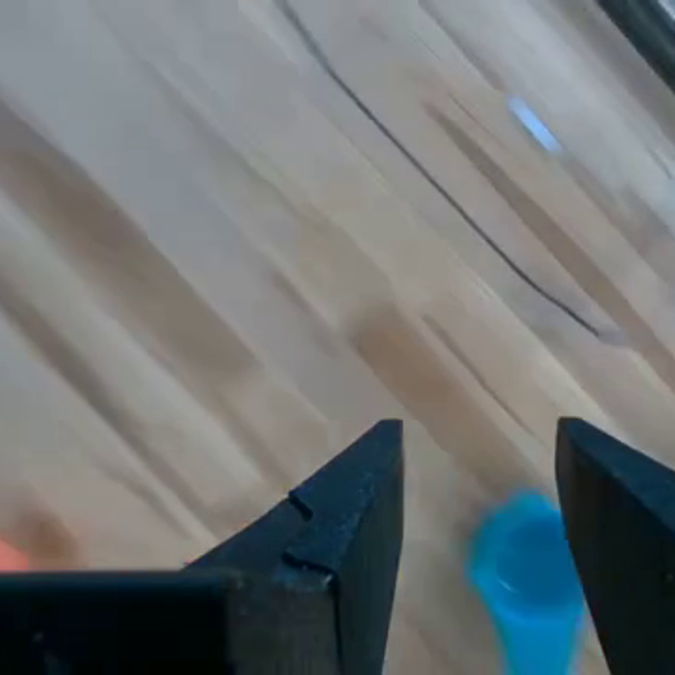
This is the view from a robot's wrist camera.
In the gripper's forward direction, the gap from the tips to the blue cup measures 18.8 centimetres.
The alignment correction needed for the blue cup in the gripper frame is 4.2 centimetres right and 19.4 centimetres down.
